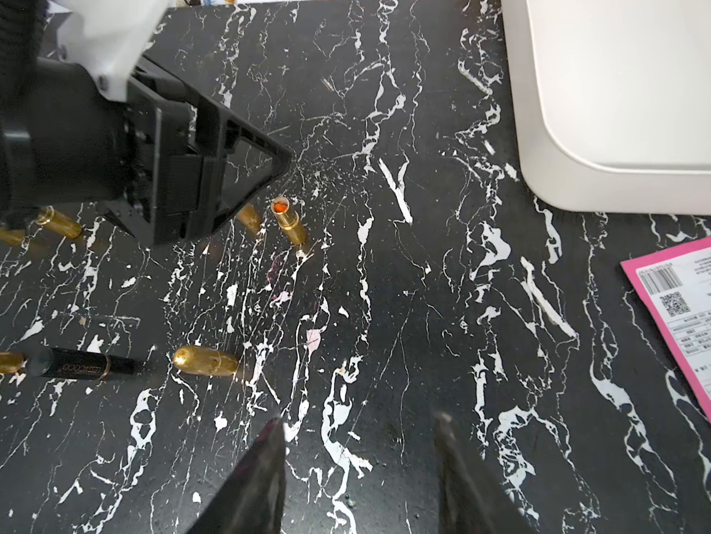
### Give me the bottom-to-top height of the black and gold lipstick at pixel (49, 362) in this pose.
It's 7.7cm tall.

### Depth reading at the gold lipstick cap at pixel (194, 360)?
Close to 23.1cm.

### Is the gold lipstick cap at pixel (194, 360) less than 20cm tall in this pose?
yes

